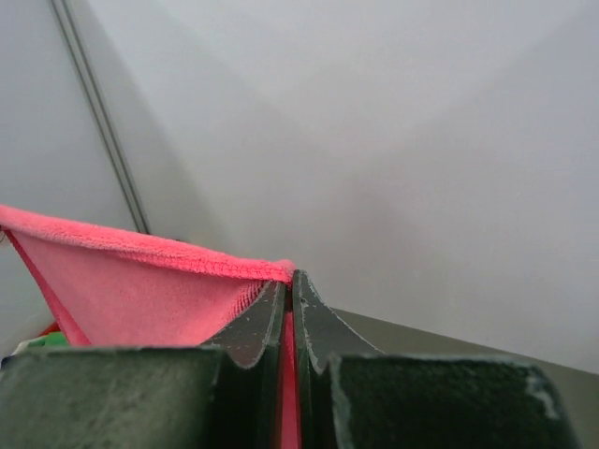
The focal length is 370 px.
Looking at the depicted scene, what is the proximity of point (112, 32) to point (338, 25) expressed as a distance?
0.508m

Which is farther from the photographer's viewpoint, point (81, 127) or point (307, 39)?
point (81, 127)

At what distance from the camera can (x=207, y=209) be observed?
95.0cm

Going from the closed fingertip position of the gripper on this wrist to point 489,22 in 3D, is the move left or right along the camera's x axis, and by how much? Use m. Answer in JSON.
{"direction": "right", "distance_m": 0.275}

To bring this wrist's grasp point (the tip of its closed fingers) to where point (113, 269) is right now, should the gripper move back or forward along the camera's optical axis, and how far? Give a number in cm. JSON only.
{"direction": "forward", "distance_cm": 4.7}

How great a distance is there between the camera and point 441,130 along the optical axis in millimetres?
617

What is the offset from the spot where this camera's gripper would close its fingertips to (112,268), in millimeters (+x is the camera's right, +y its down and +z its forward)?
(-97, 2, 47)

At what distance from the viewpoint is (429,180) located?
2.200 ft

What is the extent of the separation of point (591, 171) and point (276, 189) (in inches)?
22.39

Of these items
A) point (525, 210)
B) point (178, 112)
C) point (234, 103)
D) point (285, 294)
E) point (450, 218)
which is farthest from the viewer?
point (178, 112)

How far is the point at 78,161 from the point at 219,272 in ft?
2.942

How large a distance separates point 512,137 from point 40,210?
0.959 metres

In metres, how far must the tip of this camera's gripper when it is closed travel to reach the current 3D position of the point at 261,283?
0.012

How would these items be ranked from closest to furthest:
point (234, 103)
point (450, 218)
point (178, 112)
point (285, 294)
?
point (285, 294) → point (450, 218) → point (234, 103) → point (178, 112)

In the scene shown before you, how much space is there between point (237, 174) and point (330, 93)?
0.299 meters

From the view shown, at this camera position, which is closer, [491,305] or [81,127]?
[491,305]

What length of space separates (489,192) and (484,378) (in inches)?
27.11

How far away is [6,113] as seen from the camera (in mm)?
723

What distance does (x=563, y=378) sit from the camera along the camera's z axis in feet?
2.422

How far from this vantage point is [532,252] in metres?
0.663

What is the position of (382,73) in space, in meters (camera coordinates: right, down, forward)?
(0.138, -0.257, 0.608)

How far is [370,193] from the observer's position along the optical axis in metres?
0.735

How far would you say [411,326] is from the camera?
879 millimetres

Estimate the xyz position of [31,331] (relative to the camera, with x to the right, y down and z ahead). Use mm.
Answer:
(-629, 244, 849)

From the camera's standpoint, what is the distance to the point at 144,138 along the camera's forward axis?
35.71 inches

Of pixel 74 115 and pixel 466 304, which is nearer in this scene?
pixel 466 304

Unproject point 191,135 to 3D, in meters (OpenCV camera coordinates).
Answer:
(-0.249, -0.213, 0.842)
